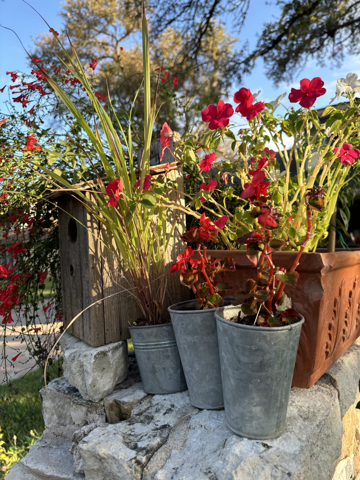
How far should the jaws open to grab the limestone block at [94, 366] (meters)? Answer in JSON.
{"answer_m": 0.100}
how long the wooden birdhouse at [104, 265] is (meters)? Answer in JSON.
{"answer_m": 0.332}
Do you think the pink flower at [165, 138] or the galvanized metal bucket at [256, 374] is bigger in real life? Answer in JSON.
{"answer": "galvanized metal bucket"}
What is the longest measurement of the bucket rim at [258, 328] (meters)? Answer in JSON.
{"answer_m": 0.093}
